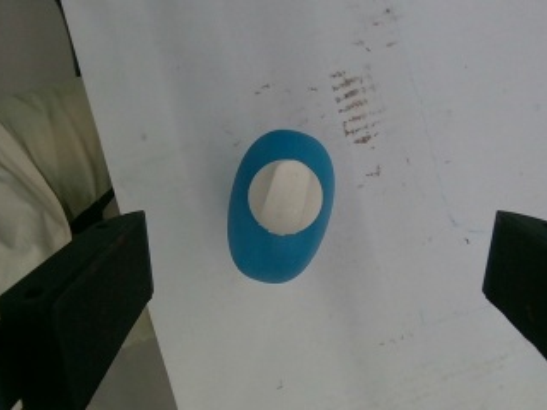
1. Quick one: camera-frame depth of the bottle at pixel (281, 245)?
Around 0.182 m.
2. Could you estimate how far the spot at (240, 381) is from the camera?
Around 0.356 m.
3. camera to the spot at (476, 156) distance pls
Around 0.355 m.
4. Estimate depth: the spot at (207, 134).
Around 0.350 m.
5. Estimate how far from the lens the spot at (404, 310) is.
Around 0.357 m.
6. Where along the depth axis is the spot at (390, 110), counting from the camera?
Around 0.352 m.
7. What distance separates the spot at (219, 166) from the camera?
Around 0.352 m.
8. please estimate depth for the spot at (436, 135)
Around 0.354 m.
